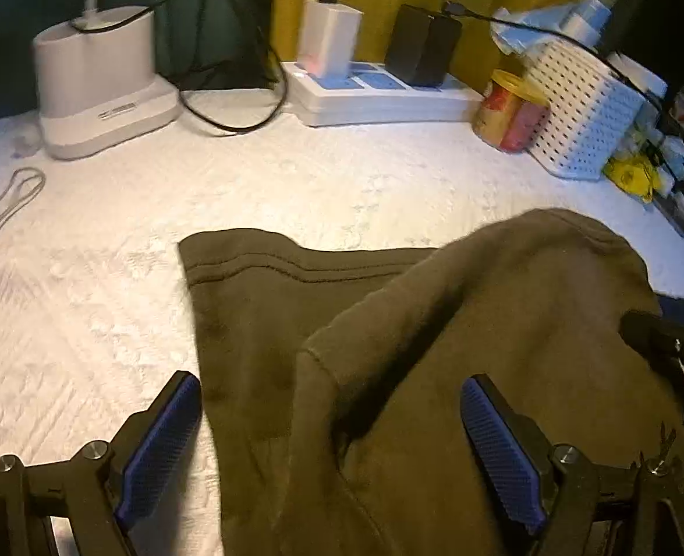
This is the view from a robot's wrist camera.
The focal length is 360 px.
Of the spot at pixel 608,253 and the olive garment located at 452,362, the camera is farther from the spot at pixel 608,253.
The spot at pixel 301,87 is at a depth of 221 mm.
The estimated depth of the white quilted cover located at 74,304 from the camera is 113 mm.
